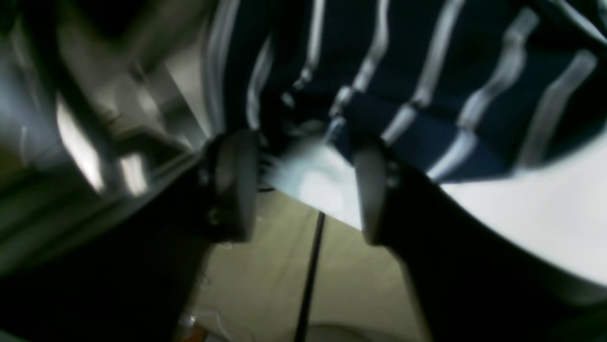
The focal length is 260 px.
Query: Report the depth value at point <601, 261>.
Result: ~15 cm
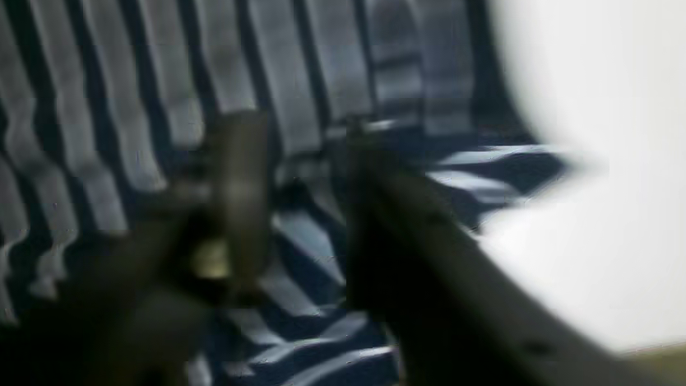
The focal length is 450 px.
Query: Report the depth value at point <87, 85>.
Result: ~21 cm
